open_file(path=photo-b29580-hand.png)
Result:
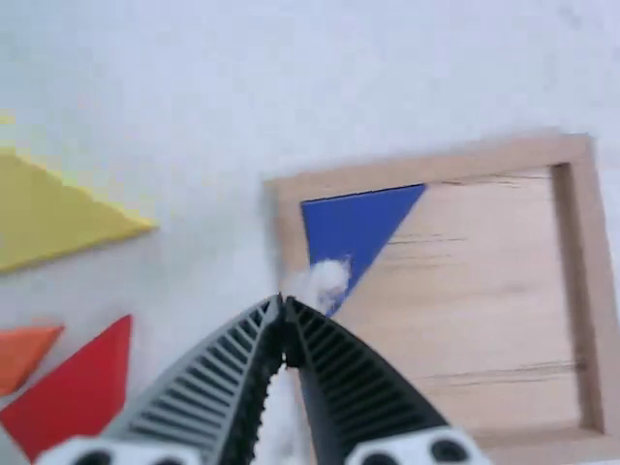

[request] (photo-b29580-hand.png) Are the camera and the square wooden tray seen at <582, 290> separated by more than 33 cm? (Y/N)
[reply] N
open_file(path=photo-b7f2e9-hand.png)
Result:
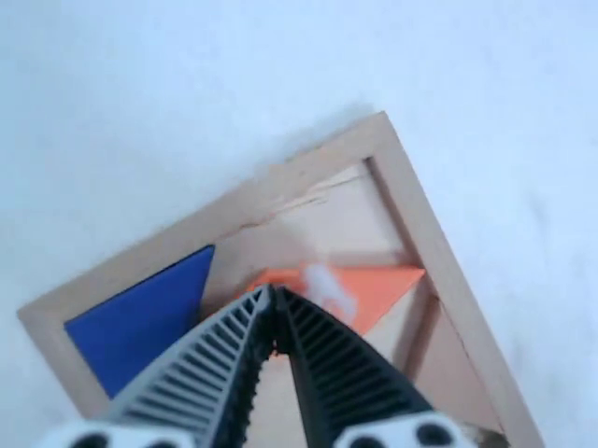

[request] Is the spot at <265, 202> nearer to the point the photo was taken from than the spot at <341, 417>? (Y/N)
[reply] N
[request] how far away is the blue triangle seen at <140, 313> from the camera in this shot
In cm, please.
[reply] 12.4 cm
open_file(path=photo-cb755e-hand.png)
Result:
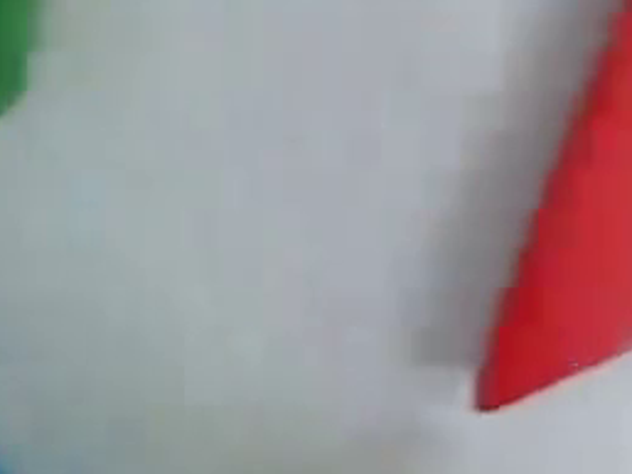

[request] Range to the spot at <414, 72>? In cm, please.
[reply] 10.5 cm
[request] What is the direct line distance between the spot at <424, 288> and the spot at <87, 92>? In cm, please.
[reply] 3.7 cm
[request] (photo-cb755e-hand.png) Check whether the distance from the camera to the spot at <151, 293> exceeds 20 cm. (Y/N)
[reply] N
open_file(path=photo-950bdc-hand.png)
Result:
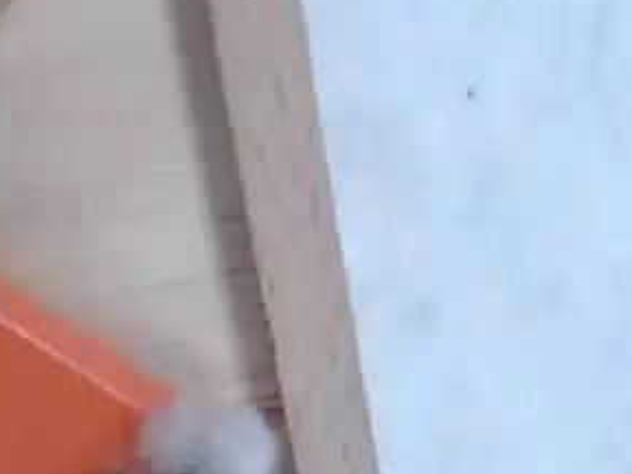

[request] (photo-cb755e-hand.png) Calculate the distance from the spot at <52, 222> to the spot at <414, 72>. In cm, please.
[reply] 3.8 cm
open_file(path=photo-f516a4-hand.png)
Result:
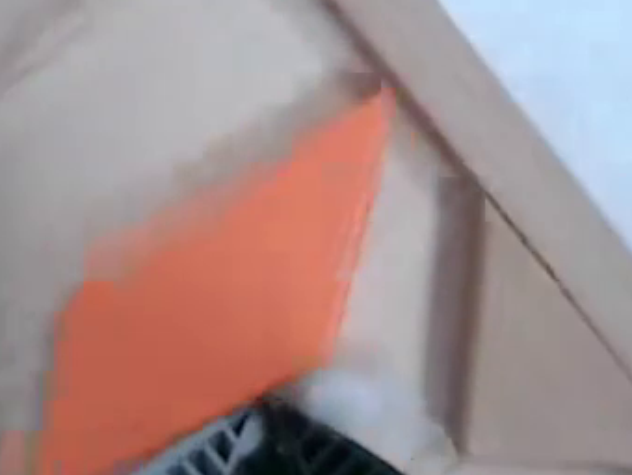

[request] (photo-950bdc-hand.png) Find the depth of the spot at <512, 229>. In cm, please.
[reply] 12.9 cm
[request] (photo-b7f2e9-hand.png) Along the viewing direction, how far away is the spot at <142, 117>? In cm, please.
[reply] 12.4 cm
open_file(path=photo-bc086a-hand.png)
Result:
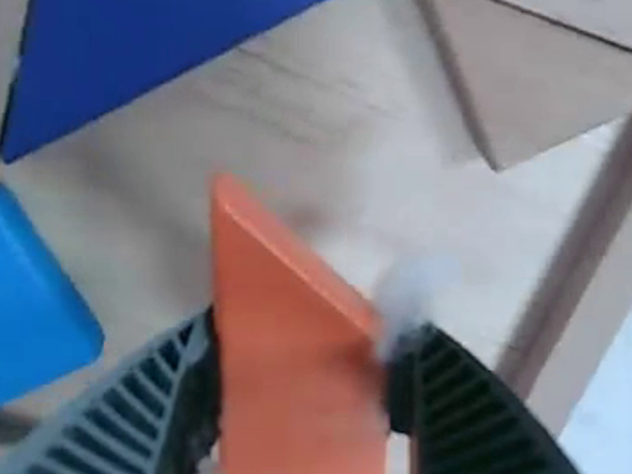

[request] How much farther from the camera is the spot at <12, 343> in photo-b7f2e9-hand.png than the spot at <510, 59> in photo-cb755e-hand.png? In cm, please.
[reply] 2.5 cm
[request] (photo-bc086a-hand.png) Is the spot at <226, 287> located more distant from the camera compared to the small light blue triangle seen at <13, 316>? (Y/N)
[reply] N
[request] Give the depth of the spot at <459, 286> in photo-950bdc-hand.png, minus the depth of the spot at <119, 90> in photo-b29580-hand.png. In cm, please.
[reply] -5.1 cm
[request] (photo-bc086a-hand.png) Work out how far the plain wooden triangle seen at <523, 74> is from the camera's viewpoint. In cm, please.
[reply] 12.9 cm
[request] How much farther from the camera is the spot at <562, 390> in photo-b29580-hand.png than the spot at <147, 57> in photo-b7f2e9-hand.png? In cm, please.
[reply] 5.1 cm
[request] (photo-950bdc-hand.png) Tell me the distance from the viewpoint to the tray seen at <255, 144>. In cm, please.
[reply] 11.6 cm
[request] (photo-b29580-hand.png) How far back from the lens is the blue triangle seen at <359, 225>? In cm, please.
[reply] 16.8 cm
